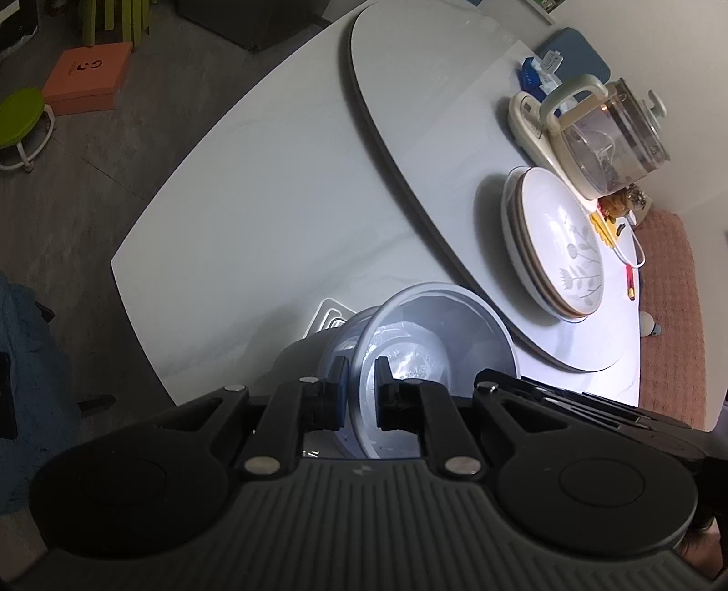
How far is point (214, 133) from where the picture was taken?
10.42 inches

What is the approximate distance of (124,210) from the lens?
0.89 m

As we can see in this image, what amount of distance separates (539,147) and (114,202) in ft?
3.83

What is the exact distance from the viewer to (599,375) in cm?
44.3

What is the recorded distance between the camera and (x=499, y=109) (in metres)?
0.48

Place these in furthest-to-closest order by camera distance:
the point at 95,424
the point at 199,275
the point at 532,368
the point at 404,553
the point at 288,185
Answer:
the point at 95,424, the point at 532,368, the point at 288,185, the point at 199,275, the point at 404,553

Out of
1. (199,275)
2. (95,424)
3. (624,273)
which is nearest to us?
(199,275)

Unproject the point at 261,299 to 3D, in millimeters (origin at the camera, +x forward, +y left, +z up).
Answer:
(247, 76, -10)

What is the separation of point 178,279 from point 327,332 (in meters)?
0.12

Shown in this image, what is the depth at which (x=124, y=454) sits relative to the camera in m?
0.05

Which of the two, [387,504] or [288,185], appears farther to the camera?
[288,185]

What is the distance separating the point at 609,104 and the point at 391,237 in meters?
0.39

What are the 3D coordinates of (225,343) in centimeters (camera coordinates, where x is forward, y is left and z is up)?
(22.6, 9.8, -4.0)

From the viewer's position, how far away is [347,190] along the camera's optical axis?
0.31 meters

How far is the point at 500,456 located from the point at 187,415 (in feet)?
0.27

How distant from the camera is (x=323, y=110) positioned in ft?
1.08

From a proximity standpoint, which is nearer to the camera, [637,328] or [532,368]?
[532,368]

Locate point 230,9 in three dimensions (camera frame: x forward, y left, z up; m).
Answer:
(1.060, 0.599, 1.244)

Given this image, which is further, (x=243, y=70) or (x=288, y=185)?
(x=243, y=70)

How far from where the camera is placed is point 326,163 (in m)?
0.31

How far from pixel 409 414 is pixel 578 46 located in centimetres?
185.4

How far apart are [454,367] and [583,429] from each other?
0.15 meters

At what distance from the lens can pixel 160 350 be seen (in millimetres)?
202
